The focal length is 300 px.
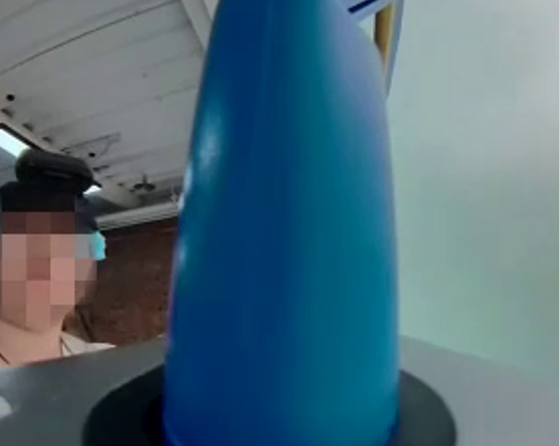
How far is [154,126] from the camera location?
241.0 centimetres

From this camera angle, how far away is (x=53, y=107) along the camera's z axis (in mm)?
1908

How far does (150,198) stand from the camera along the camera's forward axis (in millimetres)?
3684

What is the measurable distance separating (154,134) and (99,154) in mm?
650

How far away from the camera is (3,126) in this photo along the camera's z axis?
1.522m

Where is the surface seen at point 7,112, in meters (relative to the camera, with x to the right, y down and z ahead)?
(-2.114, -0.751, 1.809)

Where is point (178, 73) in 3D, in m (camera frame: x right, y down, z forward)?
(-0.701, -1.000, 1.881)

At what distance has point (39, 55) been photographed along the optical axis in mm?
1428

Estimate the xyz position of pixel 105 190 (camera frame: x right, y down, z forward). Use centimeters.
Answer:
(-195.1, -30.7, 320.3)

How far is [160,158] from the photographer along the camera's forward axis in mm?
2954

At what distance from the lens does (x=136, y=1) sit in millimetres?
1276

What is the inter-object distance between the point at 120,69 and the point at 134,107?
0.428 m

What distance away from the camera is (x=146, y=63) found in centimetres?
172.9

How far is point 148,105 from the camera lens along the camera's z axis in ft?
7.048
